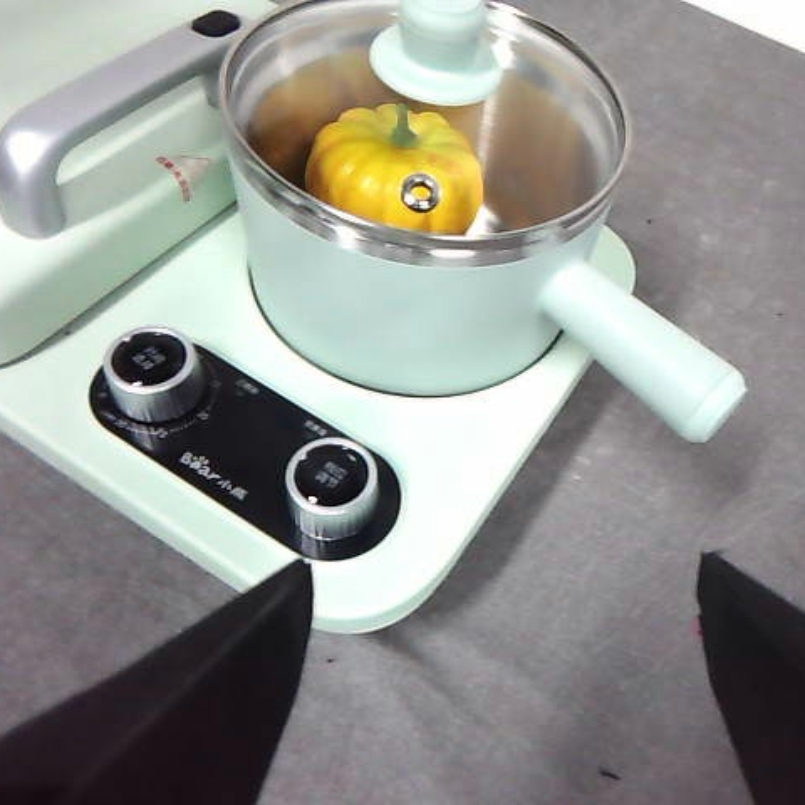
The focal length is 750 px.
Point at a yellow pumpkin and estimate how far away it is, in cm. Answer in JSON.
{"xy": [393, 168], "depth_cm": 32.8}
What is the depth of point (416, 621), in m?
0.327
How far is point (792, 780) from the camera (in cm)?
9.0
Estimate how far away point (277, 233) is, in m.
0.276
